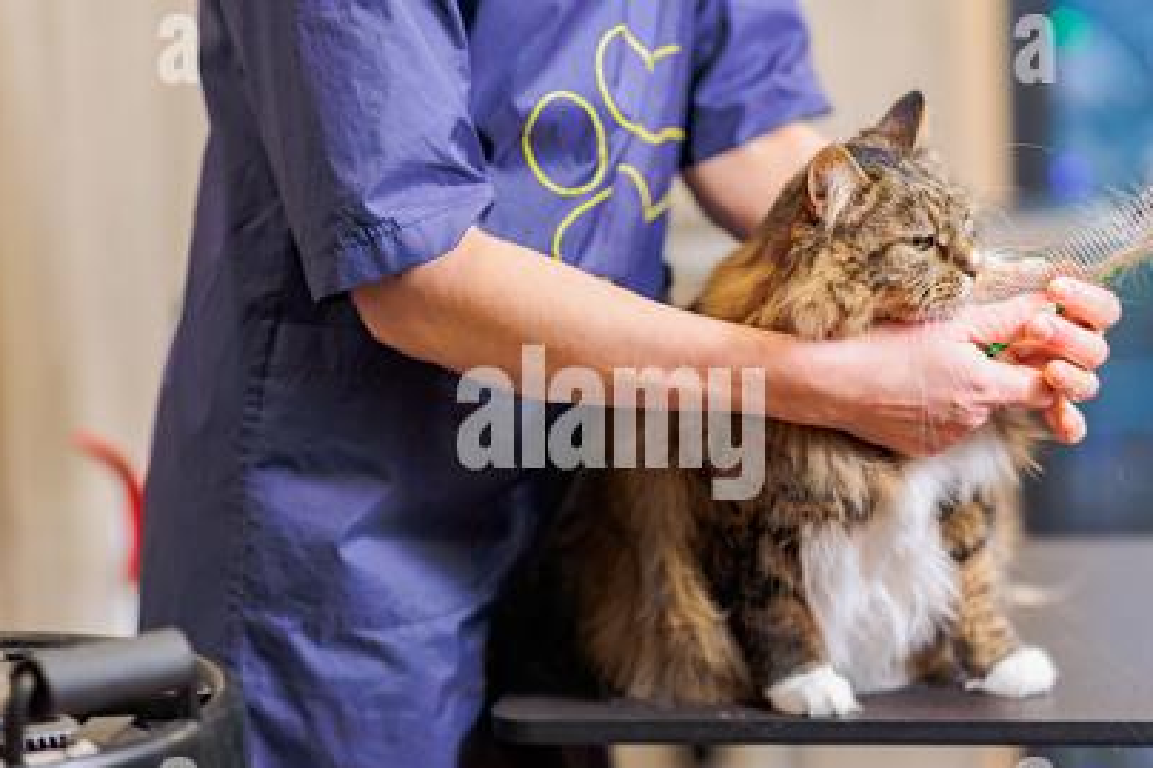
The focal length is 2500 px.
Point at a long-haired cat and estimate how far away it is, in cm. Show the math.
Location: (826, 495)
Edge pixels: (746, 700), (917, 95)
Span in pixels = √((917 - 746)² + (700 - 95)²) = 629 px
True span ≈ 34.9 cm
Distance from the camera = focal length × true span / span in pixels = 2500 × 34.9 / 629 = 138.7 cm
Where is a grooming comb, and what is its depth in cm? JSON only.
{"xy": [1105, 244], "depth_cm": 129.8}
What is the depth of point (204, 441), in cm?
141.4
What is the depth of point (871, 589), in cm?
139.4
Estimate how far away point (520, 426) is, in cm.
142.8
